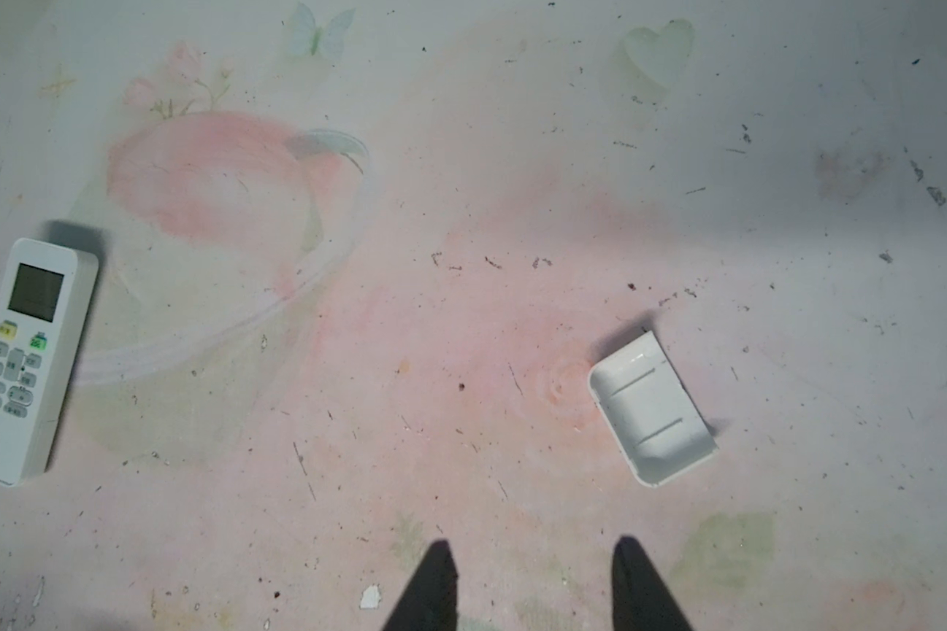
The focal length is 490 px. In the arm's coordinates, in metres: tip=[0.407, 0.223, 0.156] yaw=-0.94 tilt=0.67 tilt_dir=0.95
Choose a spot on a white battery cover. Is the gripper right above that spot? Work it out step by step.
White battery cover: pixel (650, 416)
Where the gripper would land: (595, 451)
Offset right in the image ~ 0.026 m
Offset up in the image ~ 0.015 m
Image right, in the arm's axes = (cos(yaw), sin(yaw)) = (cos(-0.94), sin(-0.94)) = (0.590, -0.808)
Image up, in the arm's axes = (-sin(yaw), cos(yaw)) = (0.808, 0.590)
Move = offset right * image right + offset up * image up = 0.026 * (0.590, -0.808) + 0.015 * (0.808, 0.590) = (0.027, -0.012) m
Goal = tip + move = (0.407, 0.223) + (0.027, -0.012) = (0.434, 0.211) m
Distance to move = sqrt(0.027**2 + (-0.012)**2) = 0.030 m
Lined up (within 0.02 m)? 0.030 >= 0.02, so no
